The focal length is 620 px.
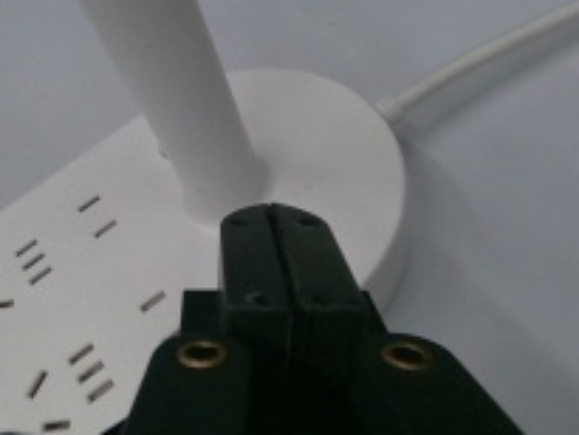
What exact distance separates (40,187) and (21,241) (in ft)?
0.069

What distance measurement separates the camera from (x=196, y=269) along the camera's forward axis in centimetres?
17.2

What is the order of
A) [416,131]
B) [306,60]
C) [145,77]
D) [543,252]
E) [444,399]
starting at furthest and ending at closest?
[306,60] > [416,131] > [543,252] > [145,77] > [444,399]

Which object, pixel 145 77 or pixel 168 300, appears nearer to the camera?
pixel 145 77

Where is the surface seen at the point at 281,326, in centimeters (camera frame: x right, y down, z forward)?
(-0.1, 1.3, 7.4)

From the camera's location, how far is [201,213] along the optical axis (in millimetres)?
175

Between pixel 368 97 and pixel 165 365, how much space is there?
0.185m

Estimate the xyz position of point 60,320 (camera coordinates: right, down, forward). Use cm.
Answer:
(-6.6, 3.0, 17.0)

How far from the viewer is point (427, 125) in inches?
8.76

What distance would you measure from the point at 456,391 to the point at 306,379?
0.74 inches

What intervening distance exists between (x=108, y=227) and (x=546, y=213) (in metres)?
0.133

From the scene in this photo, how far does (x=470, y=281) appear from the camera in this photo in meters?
0.190

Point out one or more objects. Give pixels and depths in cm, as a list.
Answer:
- lamp post (136, 26): 11.8 cm

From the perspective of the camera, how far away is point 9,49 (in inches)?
11.59

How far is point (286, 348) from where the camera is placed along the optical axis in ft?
0.248

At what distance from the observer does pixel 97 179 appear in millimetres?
196

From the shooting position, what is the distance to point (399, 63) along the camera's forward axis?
241mm

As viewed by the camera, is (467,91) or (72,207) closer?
(72,207)
